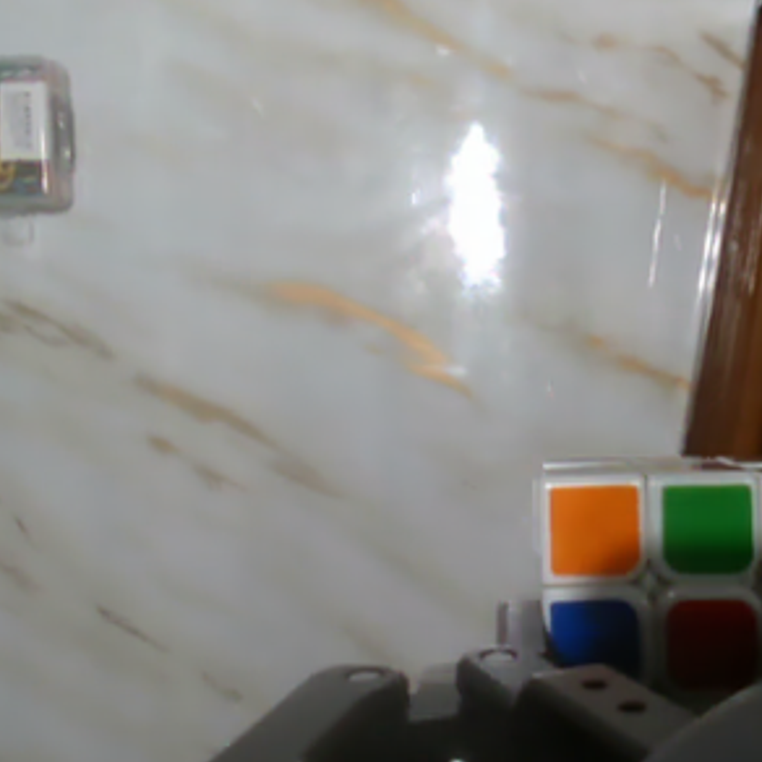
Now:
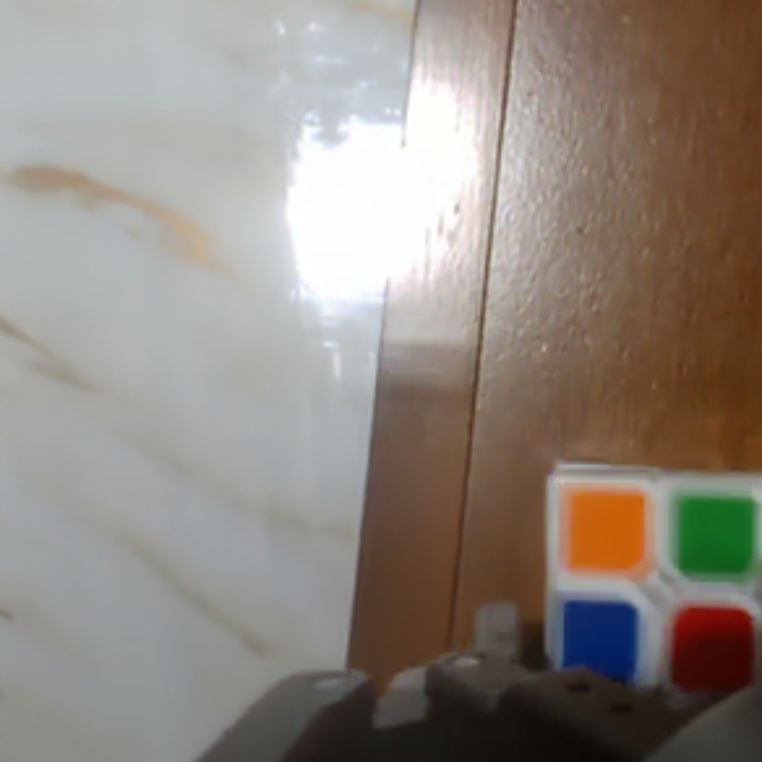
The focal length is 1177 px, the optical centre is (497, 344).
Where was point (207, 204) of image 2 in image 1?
[442, 326]
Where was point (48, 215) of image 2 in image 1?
[292, 328]
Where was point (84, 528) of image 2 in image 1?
[313, 625]
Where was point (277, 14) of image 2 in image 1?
[518, 148]
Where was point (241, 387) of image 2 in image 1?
[466, 501]
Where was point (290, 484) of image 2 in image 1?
[508, 595]
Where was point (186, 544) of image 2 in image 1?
[407, 646]
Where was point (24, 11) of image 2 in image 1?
[278, 133]
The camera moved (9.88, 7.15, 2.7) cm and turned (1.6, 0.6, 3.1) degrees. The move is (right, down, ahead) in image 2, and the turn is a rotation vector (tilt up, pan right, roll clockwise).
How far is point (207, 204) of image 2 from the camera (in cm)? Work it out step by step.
Match in image 1: (442, 326)
Lens distortion: small
Without the rotation = (442, 326) rotated by (-1.6, -0.6, -3.1) degrees = (430, 362)
Parallax in x = 430 - 207 = 223 px
Pixels from centre = 430 - 497 = -67 px
Depth = (focal length * move right - pixels from centre * move ahead) / parallax = (1177 * 9.88 - (-67) * 2.7) / 223 = (11628.76 - (-180.9)) / 223 = 11809.66 / 223 = 53.0 cm
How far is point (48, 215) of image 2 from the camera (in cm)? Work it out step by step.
Match in image 1: (292, 328)
Lens distortion: small
Without the rotation = (292, 328) rotated by (-1.6, -0.6, -3.1) degrees = (280, 372)
Parallax in x = 280 - 48 = 232 px
Pixels from centre = 280 - 497 = -217 px
Depth = (focal length * move right - pixels from centre * move ahead) / parallax = (1177 * 9.88 - (-217) * 2.7) / 232 = (11628.76 - (-585.9)) / 232 = 12214.66 / 232 = 52.6 cm
